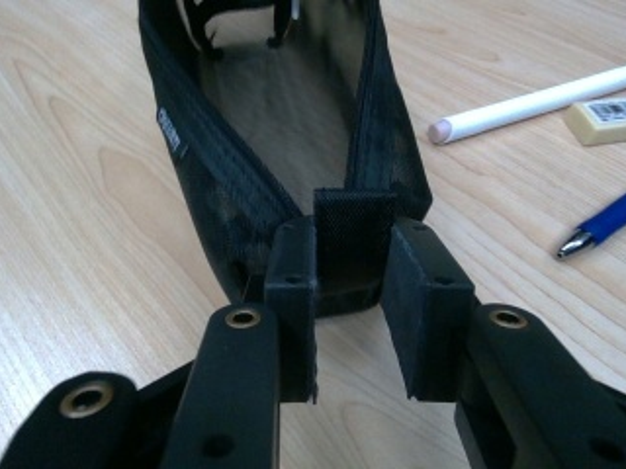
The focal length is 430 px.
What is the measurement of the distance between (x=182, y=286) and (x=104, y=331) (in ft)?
0.110

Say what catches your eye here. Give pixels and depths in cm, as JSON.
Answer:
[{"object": "small eraser", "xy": [609, 118], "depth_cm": 22.0}, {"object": "open pouch", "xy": [286, 108], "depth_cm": 23.7}, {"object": "white marker", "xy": [542, 100], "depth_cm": 23.1}]

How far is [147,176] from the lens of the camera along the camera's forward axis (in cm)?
20.9

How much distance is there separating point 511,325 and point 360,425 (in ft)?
0.296

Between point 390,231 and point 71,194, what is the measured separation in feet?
0.557

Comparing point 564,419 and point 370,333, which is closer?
point 564,419

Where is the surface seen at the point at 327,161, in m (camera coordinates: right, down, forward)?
(0.007, -0.037, 0.215)

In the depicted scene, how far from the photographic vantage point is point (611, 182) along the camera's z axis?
0.693 ft

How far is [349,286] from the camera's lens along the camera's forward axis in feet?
0.355

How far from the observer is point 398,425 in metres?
0.145

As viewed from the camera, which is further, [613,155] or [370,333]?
[613,155]

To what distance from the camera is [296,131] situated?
8.91 inches

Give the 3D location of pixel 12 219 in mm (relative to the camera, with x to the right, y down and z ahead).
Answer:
(-138, -7, 192)

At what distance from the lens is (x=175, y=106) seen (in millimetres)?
122

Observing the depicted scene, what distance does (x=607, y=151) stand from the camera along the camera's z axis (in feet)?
0.734

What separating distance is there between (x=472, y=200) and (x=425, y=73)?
0.331 ft

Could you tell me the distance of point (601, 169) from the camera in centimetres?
21.6

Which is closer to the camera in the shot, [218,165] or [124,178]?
[218,165]
